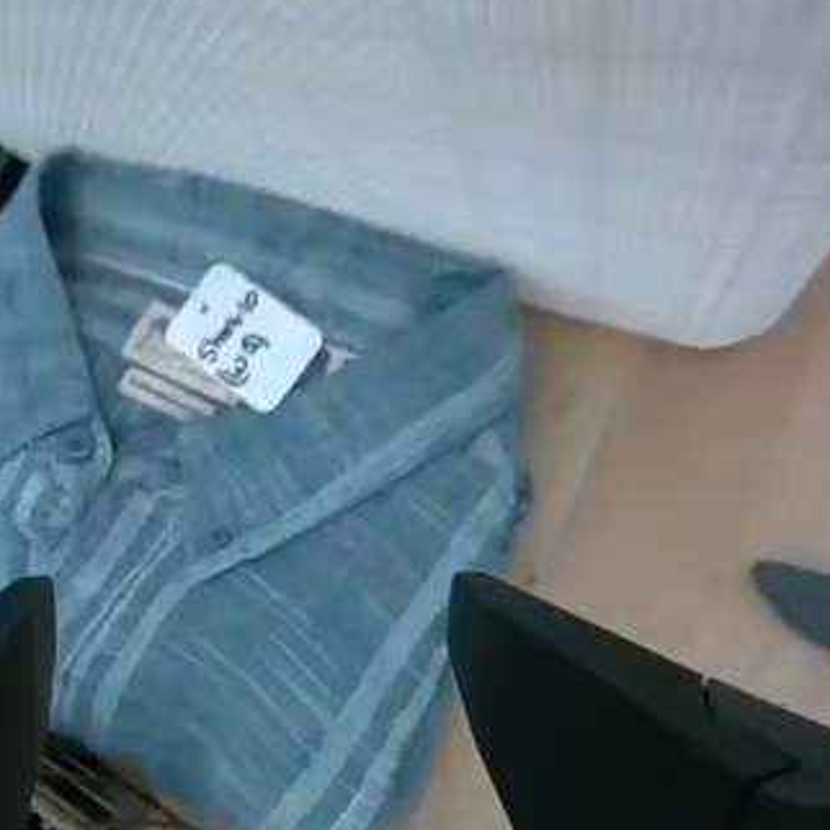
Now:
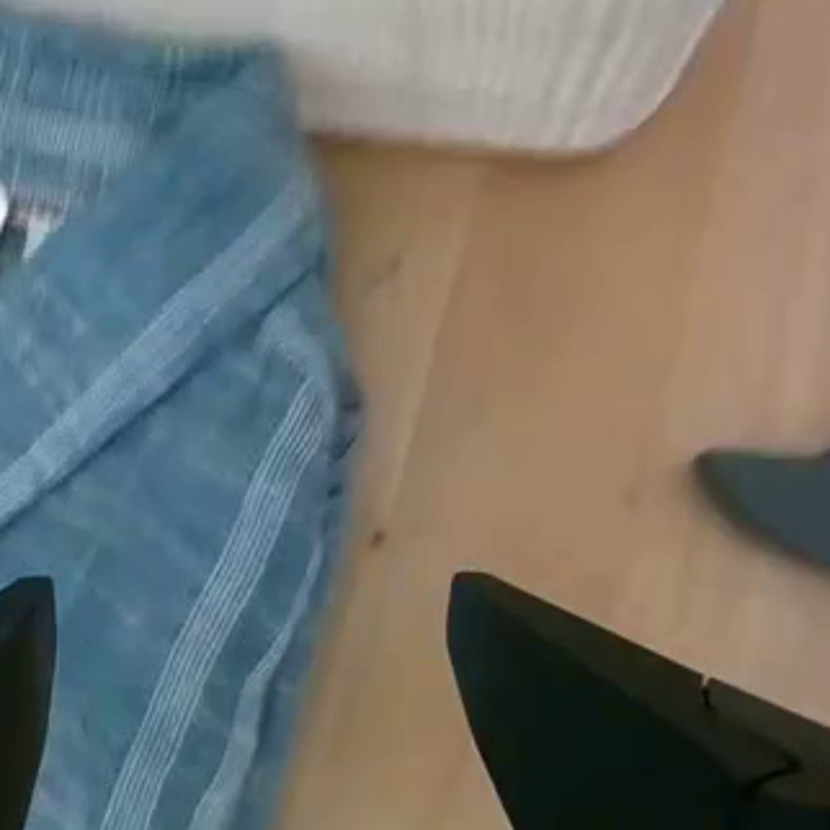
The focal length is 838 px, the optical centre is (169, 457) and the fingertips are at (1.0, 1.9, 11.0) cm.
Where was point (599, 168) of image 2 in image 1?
[723, 359]
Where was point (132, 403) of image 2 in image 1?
[387, 475]
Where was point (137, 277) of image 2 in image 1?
[400, 400]
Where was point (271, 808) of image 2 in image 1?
[440, 728]
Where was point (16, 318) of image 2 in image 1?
[318, 410]
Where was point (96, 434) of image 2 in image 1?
[362, 490]
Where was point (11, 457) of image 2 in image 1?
[306, 495]
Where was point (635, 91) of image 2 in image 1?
[749, 317]
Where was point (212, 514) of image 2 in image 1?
[429, 550]
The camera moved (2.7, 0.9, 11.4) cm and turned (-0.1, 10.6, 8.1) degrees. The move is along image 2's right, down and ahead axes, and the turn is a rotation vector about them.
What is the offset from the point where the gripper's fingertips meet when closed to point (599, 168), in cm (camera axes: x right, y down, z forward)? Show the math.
Match in image 1: (723, 359)
Lens distortion: small
Without the rotation = (723, 359) rotated by (0.1, -10.6, -8.1) degrees = (506, 307)
Parallax in y = 307 - 168 = 139 px
Pixels from centre = 307 - 457 = -150 px
Depth = (focal length × move down - pixels from centre × move ahead) / parallax = (838 × 0.9 - (-150) × 11.4) / 139 = (754.2 - (-1710)) / 139 = 2464.2 / 139 = 17.7 cm
Right of the camera ≈ 9.2 cm
Down from the camera ≈ -6.2 cm
Offset = (right, down, depth) - fingertips = (9.2, -6.2, 17.7) - (1.0, 1.9, 11.0) = (8.2, -8.1, 6.7) cm
Would closing now pinch that exact spot? no
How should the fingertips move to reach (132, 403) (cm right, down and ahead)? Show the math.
Match in image 1: (387, 475)
Lens distortion: small
Without the rotation = (387, 475) rotated by (0.1, -10.6, -8.1) degrees = (228, 454)
Parallax in x = 228 - 132 = 96 px
Pixels from centre = 228 - 169 = 59 px
Depth = (focal length × move right - pixels from centre × move ahead) / parallax = (838 × 2.7 - 59 × 11.4) / 96 = (2262.6 - 672.6) / 96 = 1590 / 96 = 16.6 cm
Right of the camera = (x - centre x) × depth / focal length = (132 - 169) × 16.6 / 838 = -0.7 cm
Down from the camera = (y - centre y) × depth / focal length = (403 - 457) × 16.6 / 838 = -1.1 cm
Offset = (right, down, depth) - fingertips = (-0.7, -1.1, 16.6) - (1.0, 1.9, 11.0) = (-1.7, -3.0, 5.6) cm
Would closing now pinch that exact spot? no
